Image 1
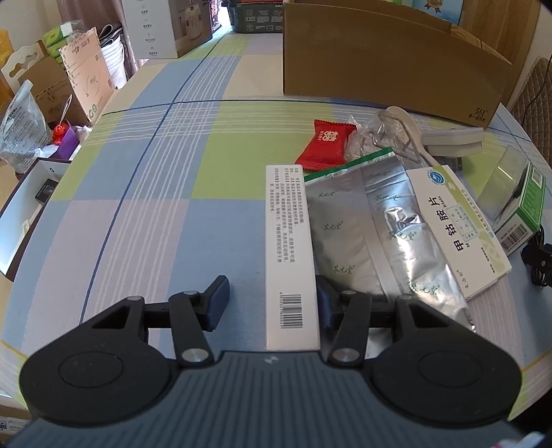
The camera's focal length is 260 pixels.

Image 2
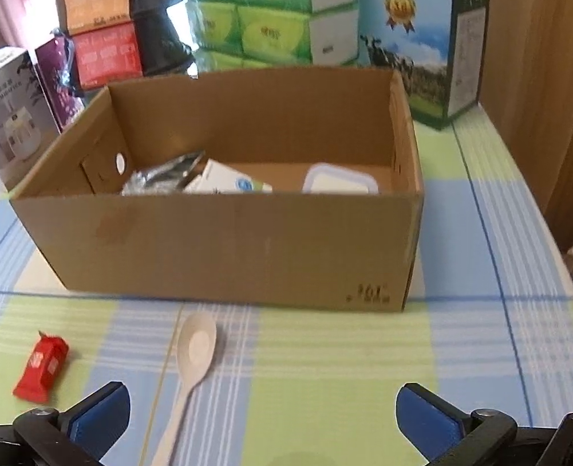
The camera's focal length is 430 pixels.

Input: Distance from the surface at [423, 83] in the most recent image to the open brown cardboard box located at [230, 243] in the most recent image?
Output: 14.7 inches.
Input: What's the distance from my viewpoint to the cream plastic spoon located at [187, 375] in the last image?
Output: 12.9 inches.
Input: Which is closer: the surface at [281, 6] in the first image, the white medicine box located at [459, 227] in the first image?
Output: The white medicine box located at [459, 227] in the first image.
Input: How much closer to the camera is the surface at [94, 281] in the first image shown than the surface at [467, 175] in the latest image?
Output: 12.7 inches.
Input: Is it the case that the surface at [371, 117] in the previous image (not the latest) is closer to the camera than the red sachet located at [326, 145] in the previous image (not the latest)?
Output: No.
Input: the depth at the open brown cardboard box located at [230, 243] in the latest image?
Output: 12.5 inches.
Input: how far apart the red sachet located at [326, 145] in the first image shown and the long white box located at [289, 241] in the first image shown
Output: 4.7 inches.
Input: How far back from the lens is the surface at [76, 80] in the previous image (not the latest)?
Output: 28.1 inches.
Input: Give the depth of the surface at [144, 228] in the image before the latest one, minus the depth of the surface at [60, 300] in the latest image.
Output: -8.0 inches.
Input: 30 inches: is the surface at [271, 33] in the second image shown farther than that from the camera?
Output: No.
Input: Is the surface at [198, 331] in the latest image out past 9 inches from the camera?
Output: Yes.
